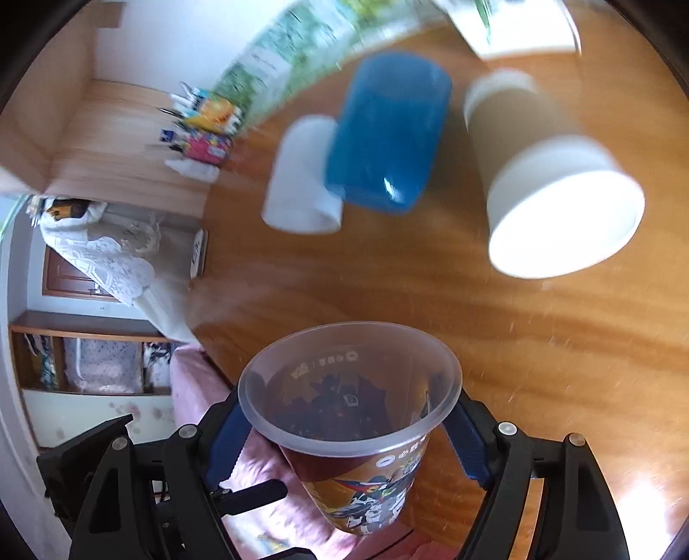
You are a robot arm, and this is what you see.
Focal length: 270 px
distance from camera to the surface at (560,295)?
~10 centimetres
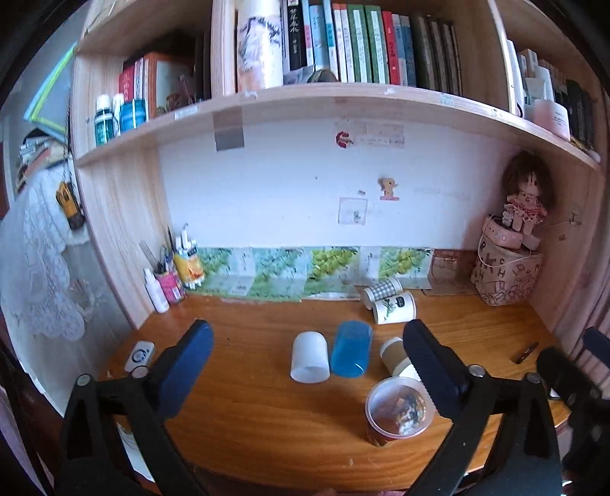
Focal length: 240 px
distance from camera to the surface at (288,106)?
~29 centimetres
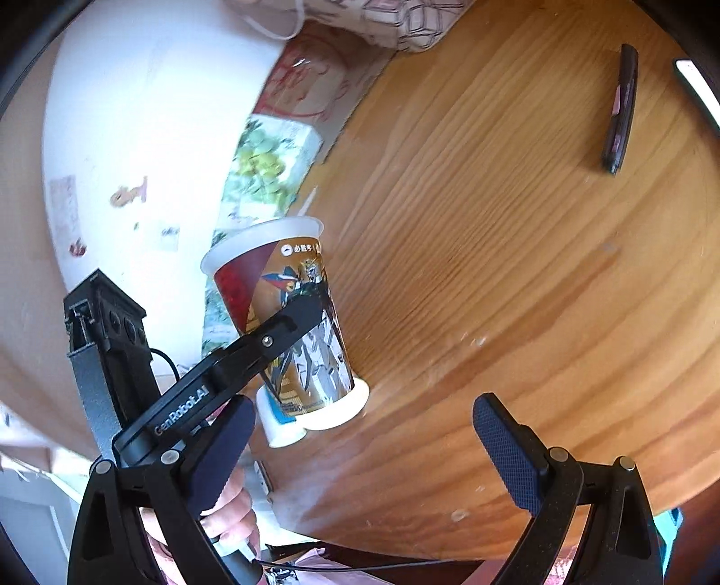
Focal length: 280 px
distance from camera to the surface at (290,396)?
~16 centimetres
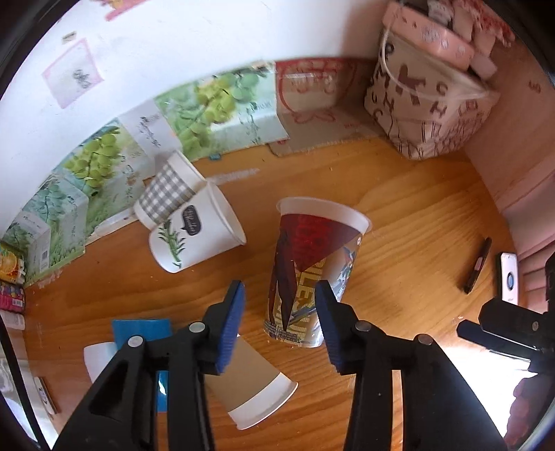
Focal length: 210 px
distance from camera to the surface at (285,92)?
~26 centimetres
